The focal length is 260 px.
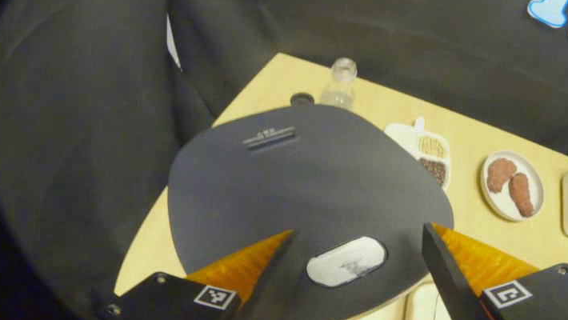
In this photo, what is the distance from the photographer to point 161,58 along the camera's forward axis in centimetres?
69.6

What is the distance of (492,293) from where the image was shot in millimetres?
58

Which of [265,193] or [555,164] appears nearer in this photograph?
[265,193]

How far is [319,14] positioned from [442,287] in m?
0.663

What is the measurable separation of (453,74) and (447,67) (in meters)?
0.030

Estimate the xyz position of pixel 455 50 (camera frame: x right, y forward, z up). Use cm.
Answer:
(42.1, 47.8, 30.9)

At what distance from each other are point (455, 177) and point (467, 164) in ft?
0.213

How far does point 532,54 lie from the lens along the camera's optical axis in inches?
14.39

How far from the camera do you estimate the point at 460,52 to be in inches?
18.67

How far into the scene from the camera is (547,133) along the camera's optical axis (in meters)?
0.547

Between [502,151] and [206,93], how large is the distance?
1.032 meters

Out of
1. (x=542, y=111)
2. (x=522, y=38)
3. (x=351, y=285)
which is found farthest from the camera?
(x=542, y=111)

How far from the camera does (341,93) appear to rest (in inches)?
15.72

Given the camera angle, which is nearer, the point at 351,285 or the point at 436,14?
the point at 351,285

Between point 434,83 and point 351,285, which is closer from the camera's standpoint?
point 351,285

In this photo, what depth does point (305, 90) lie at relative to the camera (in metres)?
0.643

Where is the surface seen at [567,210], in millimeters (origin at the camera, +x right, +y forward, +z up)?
(718, 349, -216)

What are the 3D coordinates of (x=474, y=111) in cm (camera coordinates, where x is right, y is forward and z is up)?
(58.8, 61.8, 15.7)

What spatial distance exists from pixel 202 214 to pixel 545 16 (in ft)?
2.602

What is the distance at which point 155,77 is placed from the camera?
2.371 ft

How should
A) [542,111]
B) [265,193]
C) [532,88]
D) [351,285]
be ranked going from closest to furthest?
1. [351,285]
2. [265,193]
3. [532,88]
4. [542,111]

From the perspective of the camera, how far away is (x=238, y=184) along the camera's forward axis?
0.746ft

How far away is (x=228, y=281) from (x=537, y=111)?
94.0cm
